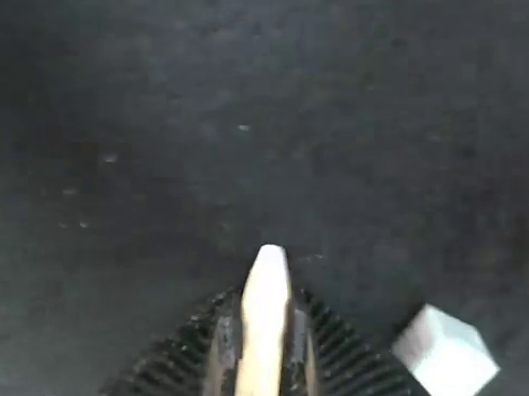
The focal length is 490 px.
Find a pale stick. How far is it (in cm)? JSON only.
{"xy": [262, 331], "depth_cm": 12.1}
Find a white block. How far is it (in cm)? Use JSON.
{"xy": [446, 356], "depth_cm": 11.2}
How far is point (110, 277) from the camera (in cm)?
12.1
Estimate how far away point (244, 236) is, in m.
0.116
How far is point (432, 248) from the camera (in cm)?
11.6
